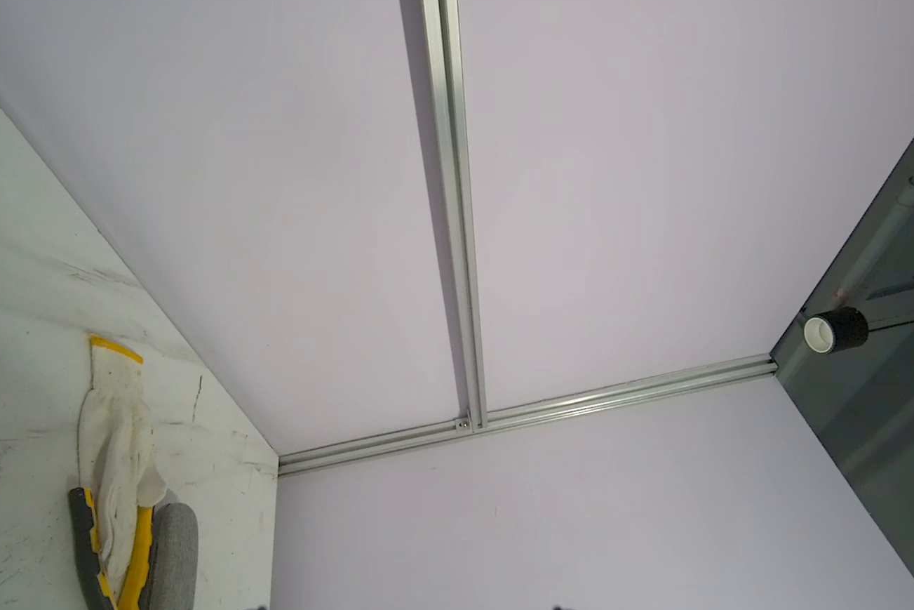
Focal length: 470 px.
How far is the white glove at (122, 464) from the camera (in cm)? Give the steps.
Physical size: about 7.3 cm
Endpoints: (78, 472), (152, 459)
Apparent size = sqrt((152 - 78)^2 + (472 - 459)^2) = 75 px
Depth = focal length * physical size / apparent size = 470 * 7.3 / 75 = 45.7 cm
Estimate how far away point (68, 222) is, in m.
0.459
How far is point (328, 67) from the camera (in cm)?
43.6
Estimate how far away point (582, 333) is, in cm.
75.9
